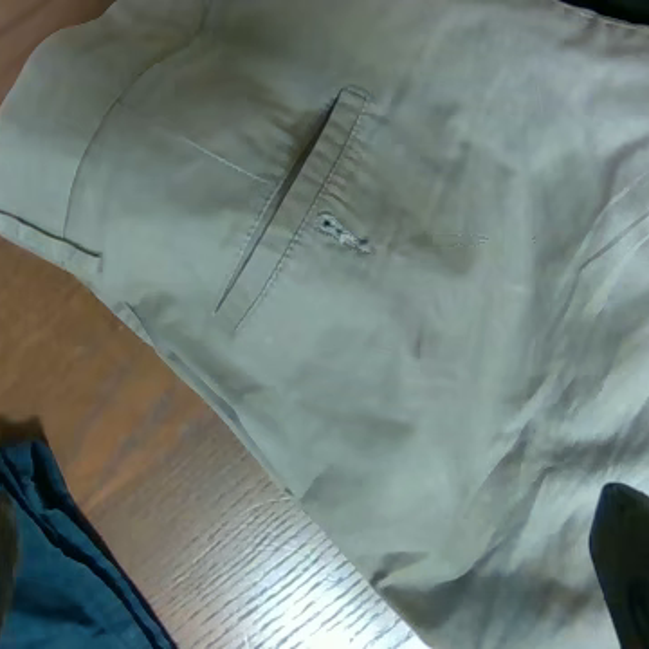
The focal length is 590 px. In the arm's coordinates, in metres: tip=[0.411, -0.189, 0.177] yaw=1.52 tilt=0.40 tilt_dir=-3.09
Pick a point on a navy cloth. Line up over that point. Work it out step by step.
Navy cloth: at (78, 604)
Spot straight below the gripper: (315, 395)
Offset right in the picture ≈ -0.118 m
Offset up in the picture ≈ -0.114 m
Picture right, in the arm's axes = (cos(yaw), sin(yaw)) = (cos(1.52), sin(1.52)) = (0.051, 0.999)
Picture up, in the arm's axes = (-sin(yaw), cos(yaw)) = (-0.999, 0.051)
Move = offset right · picture right + offset up · picture up = -0.118 · (0.051, 0.999) + (-0.114) · (-0.999, 0.051) = (0.108, -0.124) m
Goal = tip + move = (0.411, -0.189) + (0.108, -0.124) = (0.519, -0.313) m
Length of the move = √(0.108² + (-0.124)²) = 0.164 m
Lined up before the move (within 0.02 m)? 0.164 ≥ 0.02, so no
